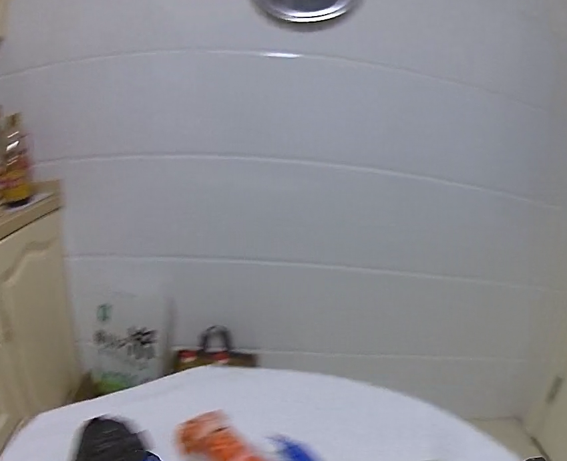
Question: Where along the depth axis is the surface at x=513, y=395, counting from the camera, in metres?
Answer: 1.105 metres

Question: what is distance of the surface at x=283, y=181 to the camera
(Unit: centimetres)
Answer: 113.2 centimetres

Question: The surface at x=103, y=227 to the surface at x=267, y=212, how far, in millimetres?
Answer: 504 millimetres

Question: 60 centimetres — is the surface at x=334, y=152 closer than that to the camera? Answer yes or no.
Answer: No

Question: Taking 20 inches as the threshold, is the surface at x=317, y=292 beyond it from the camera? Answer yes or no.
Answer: Yes

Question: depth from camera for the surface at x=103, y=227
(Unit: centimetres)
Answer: 119.6 centimetres

